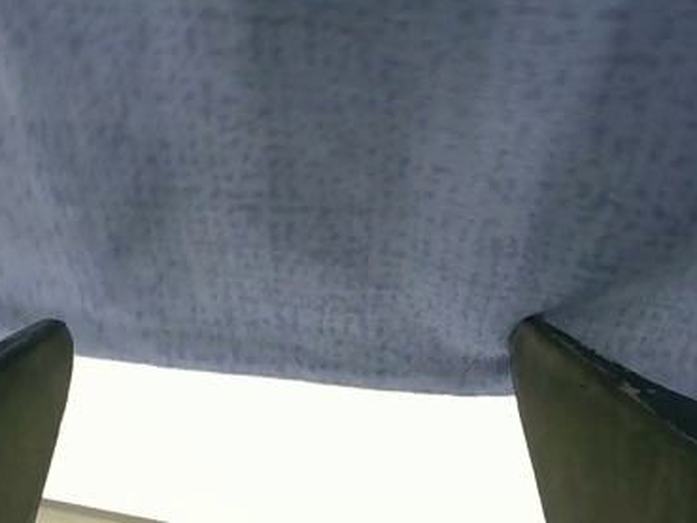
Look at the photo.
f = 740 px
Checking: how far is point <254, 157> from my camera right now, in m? 0.124 metres
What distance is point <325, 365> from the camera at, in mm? 160 millimetres
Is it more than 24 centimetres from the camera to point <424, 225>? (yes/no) No
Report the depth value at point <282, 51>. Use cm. 10.8 centimetres
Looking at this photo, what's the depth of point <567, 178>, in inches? 4.7 inches
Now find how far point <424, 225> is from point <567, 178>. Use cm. 2.5 centimetres
